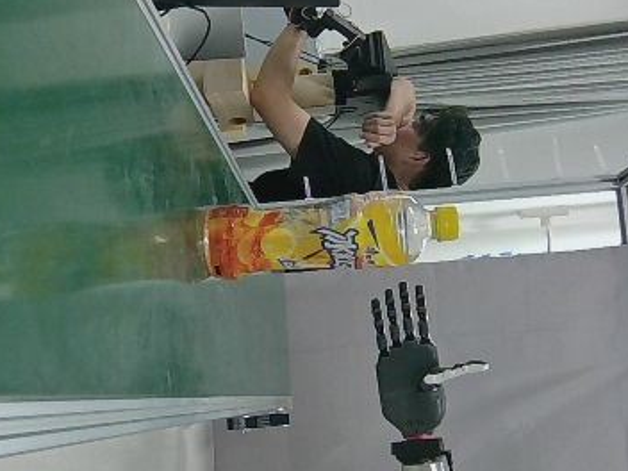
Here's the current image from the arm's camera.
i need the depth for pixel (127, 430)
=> 0.42 m.
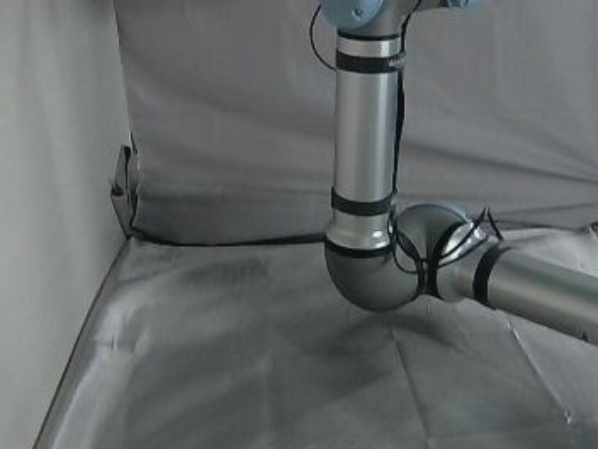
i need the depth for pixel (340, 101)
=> 0.93 m.
